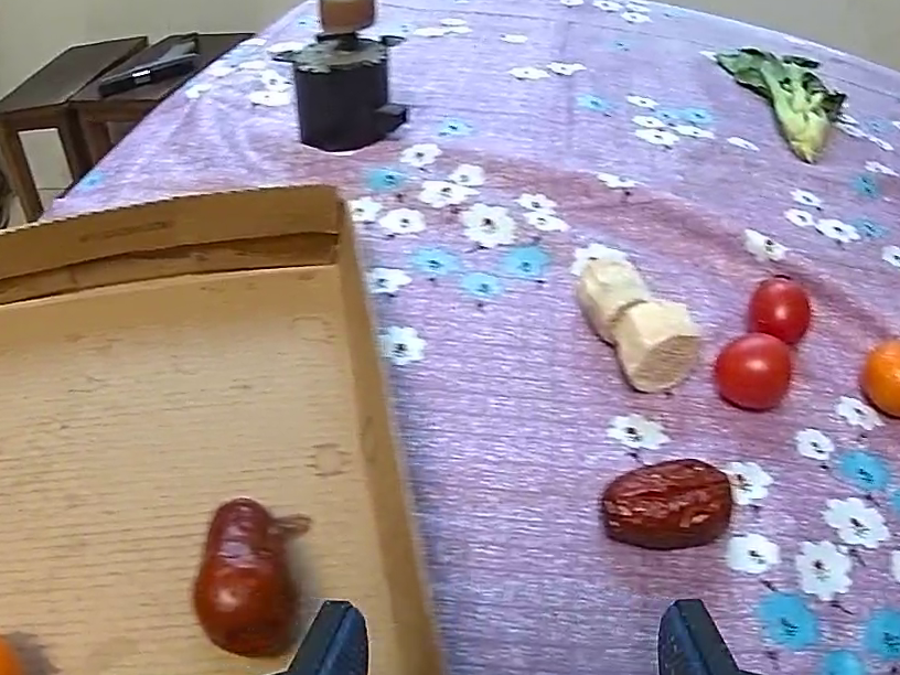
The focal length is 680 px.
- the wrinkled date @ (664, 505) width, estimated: 1 inch
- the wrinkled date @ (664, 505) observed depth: 8 inches
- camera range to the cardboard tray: 9 inches
